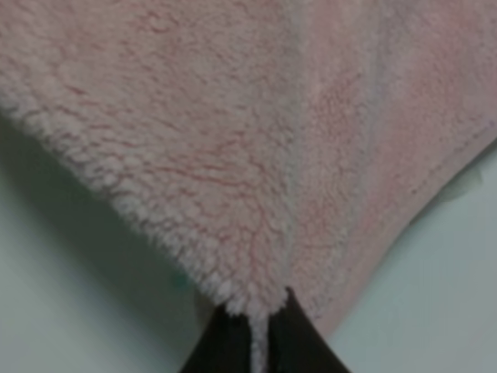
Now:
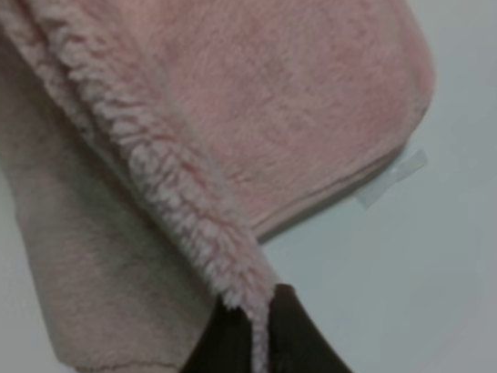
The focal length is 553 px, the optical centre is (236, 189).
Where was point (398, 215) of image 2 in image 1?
[452, 252]
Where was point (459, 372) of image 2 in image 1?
out of view
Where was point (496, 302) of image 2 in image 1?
out of view
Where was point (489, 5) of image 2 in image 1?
out of view
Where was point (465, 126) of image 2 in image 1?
out of view
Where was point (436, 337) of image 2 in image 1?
out of view
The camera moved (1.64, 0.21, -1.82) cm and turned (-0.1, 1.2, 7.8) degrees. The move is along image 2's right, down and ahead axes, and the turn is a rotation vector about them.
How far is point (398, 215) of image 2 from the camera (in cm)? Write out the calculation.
In image 1: (452, 252)
Lens distortion: small
Without the rotation = (452, 252) rotated by (0.1, -1.2, -7.8) degrees = (445, 222)
Shift in x = 445 - 398 = 47 px
Pixels from centre = 445 - 236 = 209 px
Depth = (focal length * move right - pixels from centre * move ahead) / shift = (553 * 1.64 - 209 * (-1.82)) / 47 = (906.92 - (-380.38)) / 47 = 1287.3 / 47 = 27.4 cm
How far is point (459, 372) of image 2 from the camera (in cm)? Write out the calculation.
In image 1: out of view, so can't triangulate
Depth ~ 28.2 cm
